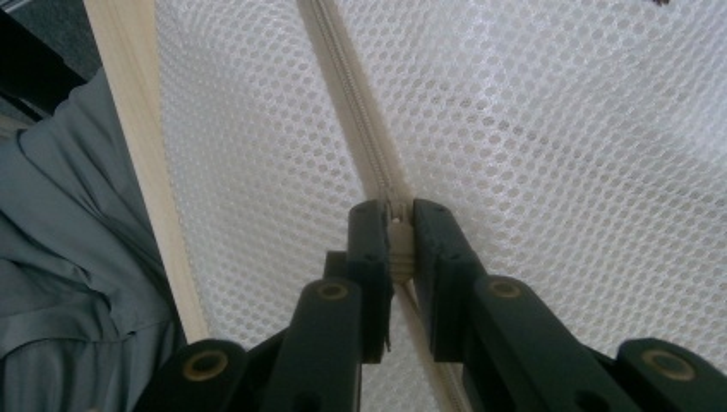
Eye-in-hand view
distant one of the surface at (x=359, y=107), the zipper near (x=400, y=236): surface at (x=359, y=107)
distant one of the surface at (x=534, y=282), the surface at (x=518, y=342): surface at (x=534, y=282)
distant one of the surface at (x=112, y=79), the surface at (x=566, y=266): surface at (x=112, y=79)
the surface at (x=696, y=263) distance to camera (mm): 105
